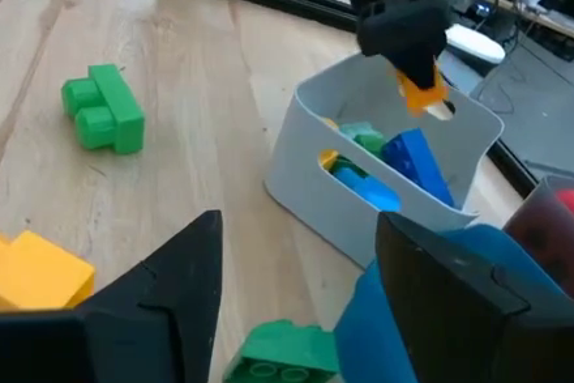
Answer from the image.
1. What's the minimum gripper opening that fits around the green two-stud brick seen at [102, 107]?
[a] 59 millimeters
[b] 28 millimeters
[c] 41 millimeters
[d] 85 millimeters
c
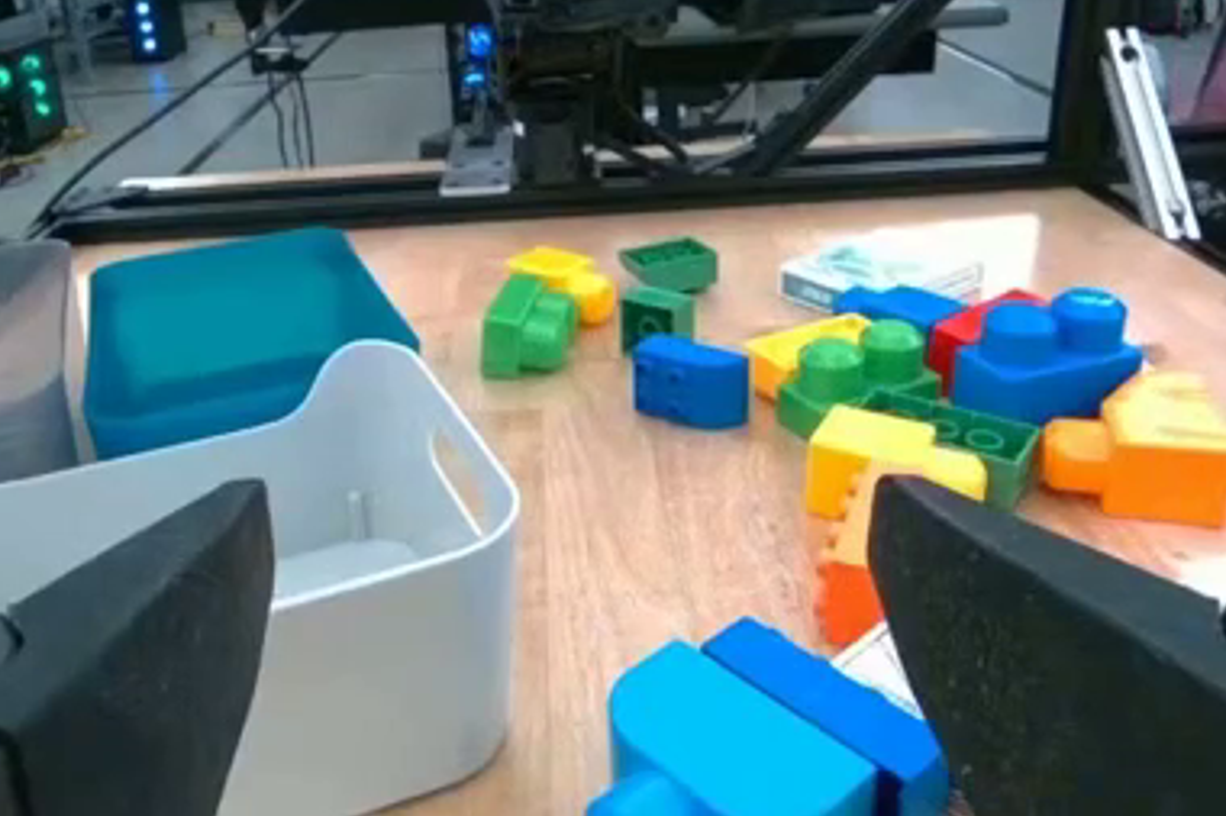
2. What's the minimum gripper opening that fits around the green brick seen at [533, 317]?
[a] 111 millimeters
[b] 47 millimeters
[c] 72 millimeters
b
